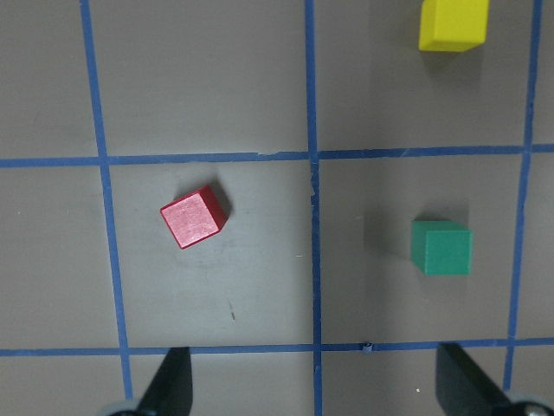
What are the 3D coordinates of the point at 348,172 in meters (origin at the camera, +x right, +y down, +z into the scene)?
(0.079, -0.042, 0.456)

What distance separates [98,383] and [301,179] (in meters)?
0.363

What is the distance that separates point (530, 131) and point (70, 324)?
0.584 m

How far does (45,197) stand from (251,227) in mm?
239

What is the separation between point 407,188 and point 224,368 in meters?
0.313

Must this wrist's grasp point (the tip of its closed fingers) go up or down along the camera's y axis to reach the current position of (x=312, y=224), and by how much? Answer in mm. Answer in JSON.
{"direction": "up", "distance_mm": 41}

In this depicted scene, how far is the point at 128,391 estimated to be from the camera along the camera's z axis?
0.509 m

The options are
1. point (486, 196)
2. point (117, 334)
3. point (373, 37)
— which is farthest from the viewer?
point (117, 334)

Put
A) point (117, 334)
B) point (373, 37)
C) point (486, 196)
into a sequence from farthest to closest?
point (117, 334) > point (486, 196) > point (373, 37)

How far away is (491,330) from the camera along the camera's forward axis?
19.41 inches

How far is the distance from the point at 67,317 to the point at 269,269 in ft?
0.837

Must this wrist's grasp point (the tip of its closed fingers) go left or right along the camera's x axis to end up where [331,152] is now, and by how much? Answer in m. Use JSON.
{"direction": "right", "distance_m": 0.047}

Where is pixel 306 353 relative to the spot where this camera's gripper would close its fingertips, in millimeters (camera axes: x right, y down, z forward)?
(22, 121, 339)

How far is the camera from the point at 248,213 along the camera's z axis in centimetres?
46.6

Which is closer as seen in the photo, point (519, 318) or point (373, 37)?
point (373, 37)

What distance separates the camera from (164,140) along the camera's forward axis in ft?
1.476

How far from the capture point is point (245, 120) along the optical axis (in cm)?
44.5

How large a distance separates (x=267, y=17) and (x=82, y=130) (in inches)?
9.33

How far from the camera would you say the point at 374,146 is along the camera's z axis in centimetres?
45.1

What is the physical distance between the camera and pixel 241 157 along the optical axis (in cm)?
45.3

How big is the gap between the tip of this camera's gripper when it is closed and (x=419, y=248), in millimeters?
315

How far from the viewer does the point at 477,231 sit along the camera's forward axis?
46.9 centimetres

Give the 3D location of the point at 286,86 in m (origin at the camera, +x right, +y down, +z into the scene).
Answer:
(0.007, -0.135, 0.438)

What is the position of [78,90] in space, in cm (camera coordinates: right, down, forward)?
(-22.0, -13.0, 43.9)

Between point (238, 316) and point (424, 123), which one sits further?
point (238, 316)

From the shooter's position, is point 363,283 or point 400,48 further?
point 363,283

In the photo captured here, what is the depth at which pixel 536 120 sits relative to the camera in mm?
445
